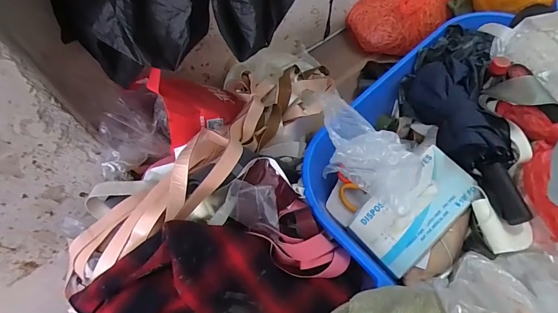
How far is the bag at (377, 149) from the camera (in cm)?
53.2
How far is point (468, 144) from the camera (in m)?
0.533
